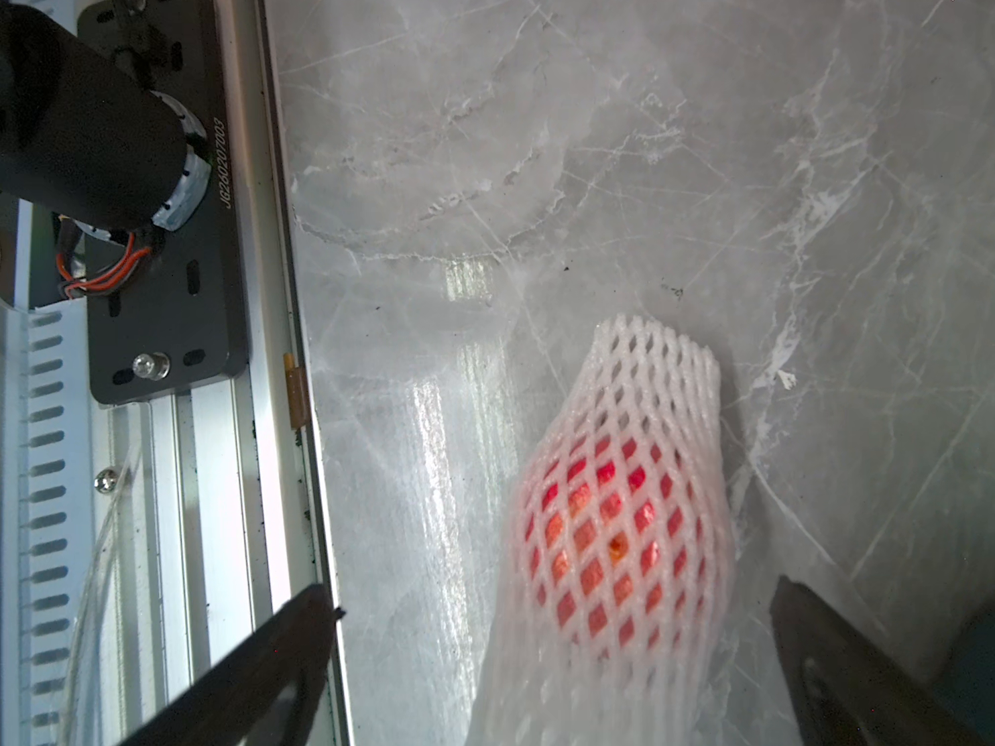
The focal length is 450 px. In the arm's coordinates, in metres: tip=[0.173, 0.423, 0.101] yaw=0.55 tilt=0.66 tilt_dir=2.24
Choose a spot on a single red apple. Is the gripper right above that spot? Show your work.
Single red apple: at (611, 541)
Where the gripper would land: (570, 560)
Offset right in the picture ~ 0.013 m
Offset up in the picture ~ 0.005 m
Picture right, in the arm's axes = (cos(yaw), sin(yaw)) = (cos(0.55), sin(0.55)) = (0.853, 0.523)
Picture up, in the arm's axes = (-sin(yaw), cos(yaw)) = (-0.523, 0.853)
Move = offset right * picture right + offset up * picture up = 0.013 * (0.853, 0.523) + 0.005 * (-0.523, 0.853) = (0.008, 0.011) m
Goal = tip + move = (0.173, 0.423) + (0.008, 0.011) = (0.181, 0.434) m
Length of the move = sqrt(0.008**2 + 0.011**2) = 0.014 m
Lined up (within 0.02 m)? 0.014 < 0.02, so yes
